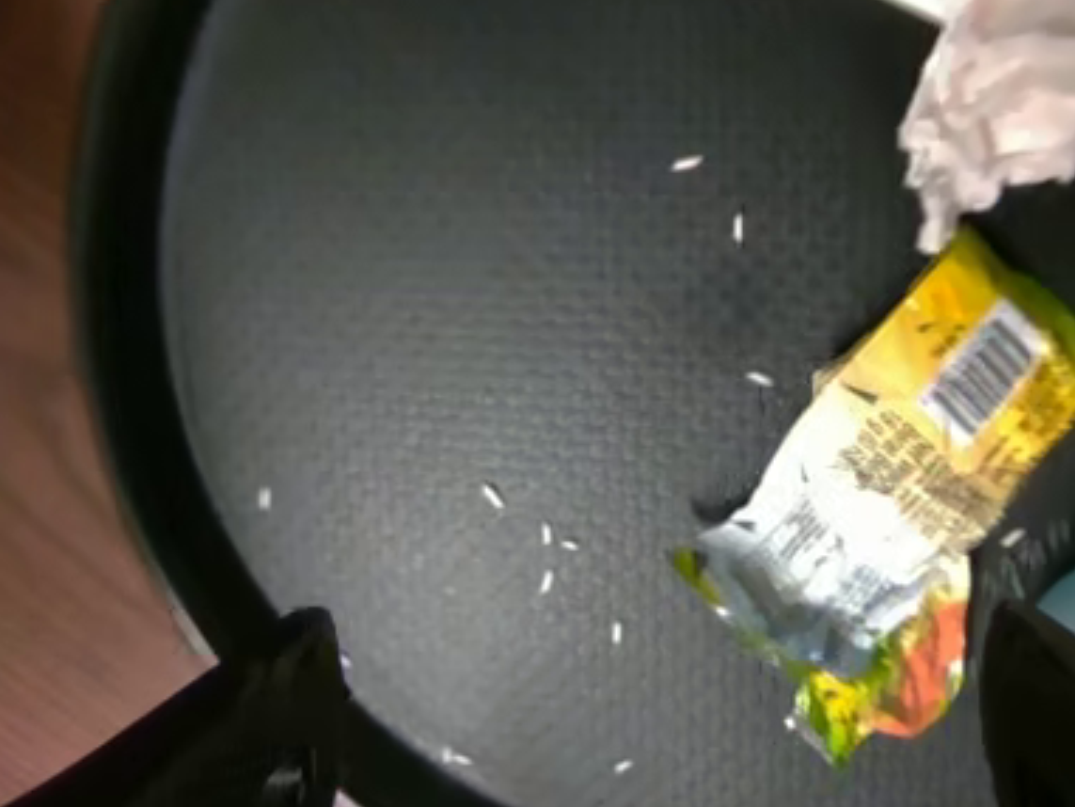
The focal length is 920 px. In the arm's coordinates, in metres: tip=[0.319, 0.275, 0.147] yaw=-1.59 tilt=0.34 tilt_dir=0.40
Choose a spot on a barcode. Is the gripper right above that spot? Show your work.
Barcode: at (983, 371)
Spot straight below the gripper: (746, 410)
Error right in the picture: about 0.056 m
Error up in the picture: about 0.016 m
Picture right, in the arm's axes = (cos(yaw), sin(yaw)) = (cos(-1.59), sin(-1.59)) = (-0.019, -1.000)
Picture up, in the arm's axes = (-sin(yaw), cos(yaw)) = (1.000, -0.019)
Move = error right * picture right + error up * picture up = 0.056 * (-0.019, -1.000) + 0.016 * (1.000, -0.019) = (0.015, -0.056) m
Target = tip + move = (0.319, 0.275) + (0.015, -0.056) = (0.334, 0.219) m
Distance to move = sqrt(0.015^2 + (-0.056)^2) = 0.058 m
Lined up (within 0.02 m)? 0.058 >= 0.02, so no
